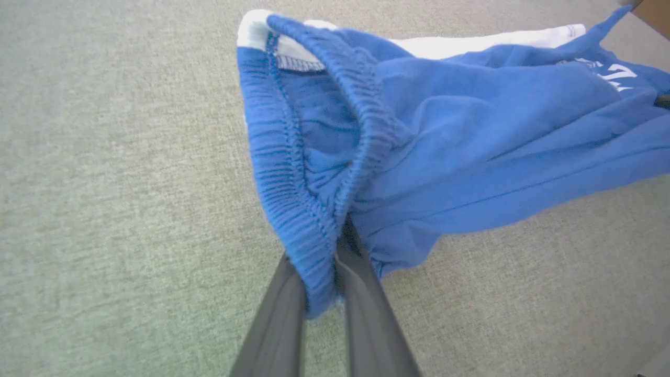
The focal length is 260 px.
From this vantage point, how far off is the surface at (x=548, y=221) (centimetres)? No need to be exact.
approx. 15 centimeters
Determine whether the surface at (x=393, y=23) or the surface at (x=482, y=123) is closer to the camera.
the surface at (x=482, y=123)
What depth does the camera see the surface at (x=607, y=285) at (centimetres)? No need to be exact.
approx. 14 centimeters
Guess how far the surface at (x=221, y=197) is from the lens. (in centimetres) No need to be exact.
approx. 12 centimeters
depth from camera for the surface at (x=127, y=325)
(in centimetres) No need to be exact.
approx. 10 centimeters
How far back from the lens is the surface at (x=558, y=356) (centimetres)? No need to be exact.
approx. 12 centimeters
